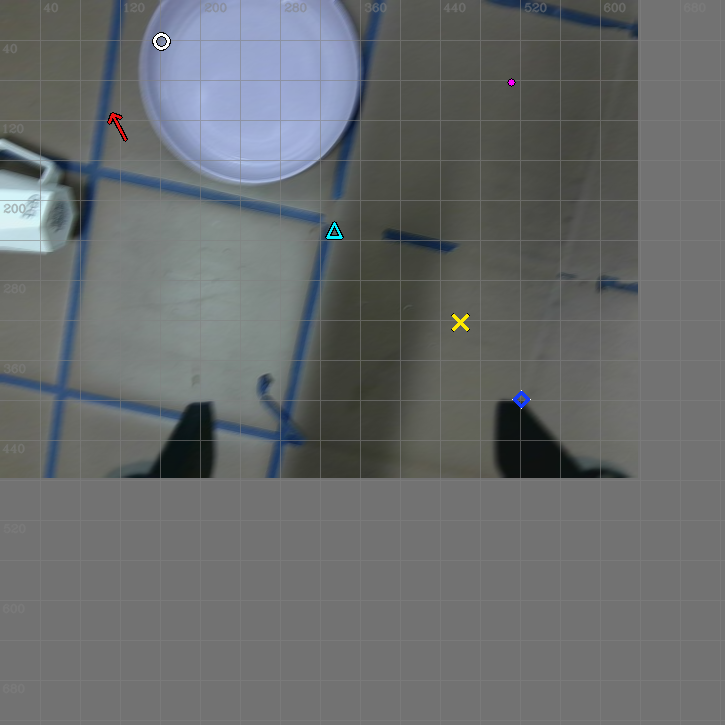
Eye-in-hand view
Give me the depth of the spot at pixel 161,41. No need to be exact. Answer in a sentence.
The z-distance from the camera to the spot at pixel 161,41 is 42 cm.

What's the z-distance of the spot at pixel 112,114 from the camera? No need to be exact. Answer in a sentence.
Seen from the camera, the spot at pixel 112,114 lies at a depth of 45 cm.

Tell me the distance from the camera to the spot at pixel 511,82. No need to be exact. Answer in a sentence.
The range from the camera to the spot at pixel 511,82 is 44 cm.

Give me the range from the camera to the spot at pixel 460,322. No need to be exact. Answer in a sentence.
By my estimate, the spot at pixel 460,322 is 48 cm from the camera.

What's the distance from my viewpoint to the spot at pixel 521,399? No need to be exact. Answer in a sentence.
Relative to the camera, the spot at pixel 521,399 sits at a depth of 49 cm.

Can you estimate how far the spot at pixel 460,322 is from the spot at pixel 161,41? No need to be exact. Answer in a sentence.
The distance from the spot at pixel 161,41 to the spot at pixel 460,322 is 40 cm.

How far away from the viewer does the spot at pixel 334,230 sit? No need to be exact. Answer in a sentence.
In camera coordinates, the spot at pixel 334,230 has a depth of 46 cm.

